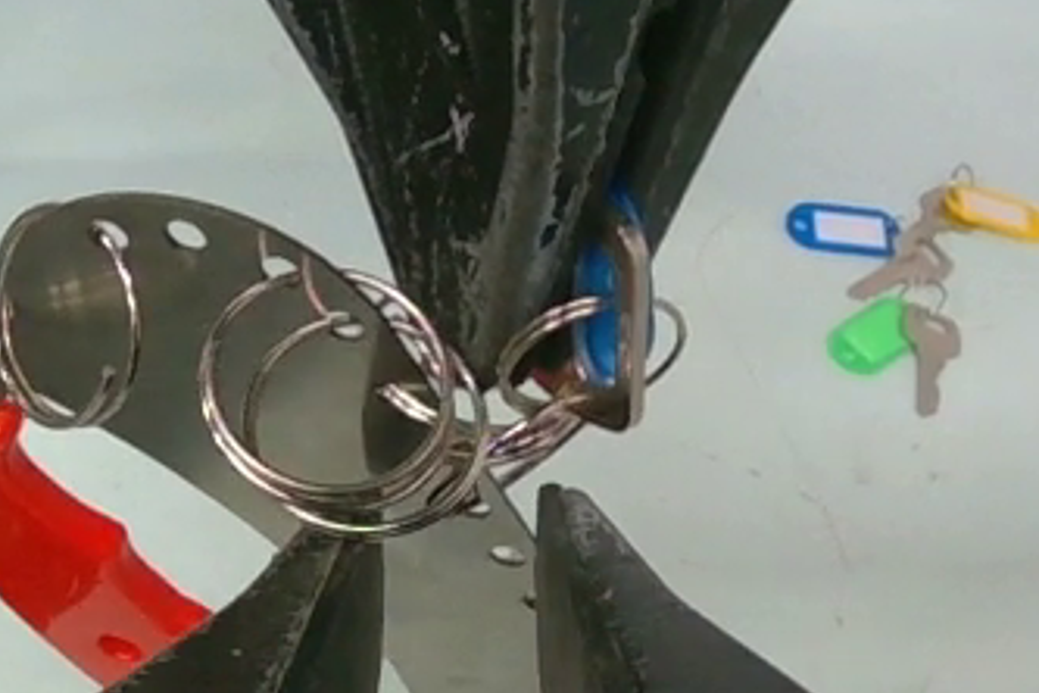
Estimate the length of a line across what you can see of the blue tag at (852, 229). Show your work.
Physical span ≈ 4.6 cm
Opposite edges: (784, 221), (892, 235)
Apparent span = √((892 - 784)² + (235 - 221)²) = 109 px
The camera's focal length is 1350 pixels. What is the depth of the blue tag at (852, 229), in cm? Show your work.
Distance from the camera = focal length · physical span / apparent span = 1350 · 4.6 / 109 = 57.0 cm
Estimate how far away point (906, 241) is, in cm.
55.1
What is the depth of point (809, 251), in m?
0.540
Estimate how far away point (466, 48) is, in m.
0.111
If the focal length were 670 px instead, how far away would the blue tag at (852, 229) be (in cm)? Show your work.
Distance from the camera = focal length · physical span / apparent span = 670 · 4.6 / 109 = 28.3 cm
